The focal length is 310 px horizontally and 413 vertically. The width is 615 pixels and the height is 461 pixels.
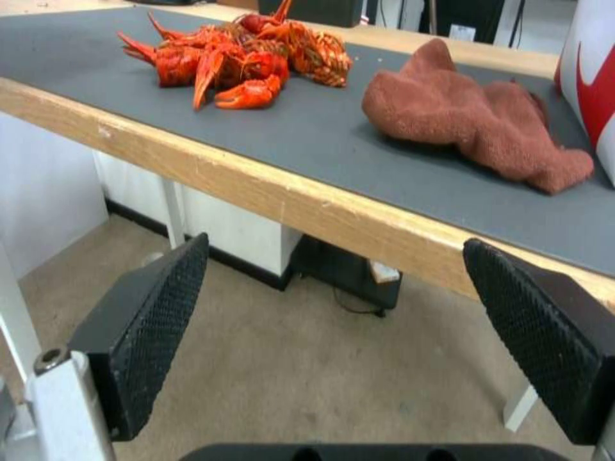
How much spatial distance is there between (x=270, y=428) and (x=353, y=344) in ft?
1.152

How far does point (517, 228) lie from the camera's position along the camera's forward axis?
0.168m

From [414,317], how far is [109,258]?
1.253 meters

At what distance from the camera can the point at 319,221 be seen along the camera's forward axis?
7.11 inches

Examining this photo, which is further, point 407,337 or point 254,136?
point 407,337

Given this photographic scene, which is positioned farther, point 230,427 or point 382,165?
point 230,427

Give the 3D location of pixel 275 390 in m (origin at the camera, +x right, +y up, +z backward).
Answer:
(-0.099, -0.360, -0.952)

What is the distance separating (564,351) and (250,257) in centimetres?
120.5

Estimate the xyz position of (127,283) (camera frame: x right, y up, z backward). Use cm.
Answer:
(-5.2, -1.1, -9.0)

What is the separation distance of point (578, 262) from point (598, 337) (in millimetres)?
105

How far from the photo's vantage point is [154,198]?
1.368 meters

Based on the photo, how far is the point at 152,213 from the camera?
1420mm

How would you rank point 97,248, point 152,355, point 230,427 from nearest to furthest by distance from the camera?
point 152,355, point 230,427, point 97,248

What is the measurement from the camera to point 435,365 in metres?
1.030

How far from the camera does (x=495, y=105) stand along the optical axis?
249mm

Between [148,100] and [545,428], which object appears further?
[545,428]

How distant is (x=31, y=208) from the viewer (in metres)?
1.162

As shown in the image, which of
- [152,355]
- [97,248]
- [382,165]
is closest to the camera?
[152,355]

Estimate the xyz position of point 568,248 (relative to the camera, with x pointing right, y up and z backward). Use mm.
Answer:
(133, -6, -159)

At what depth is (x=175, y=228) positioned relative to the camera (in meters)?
1.282

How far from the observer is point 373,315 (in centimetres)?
116.1

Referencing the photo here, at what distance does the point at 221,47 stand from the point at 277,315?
936 mm

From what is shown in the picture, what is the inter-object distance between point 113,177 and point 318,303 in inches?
40.59
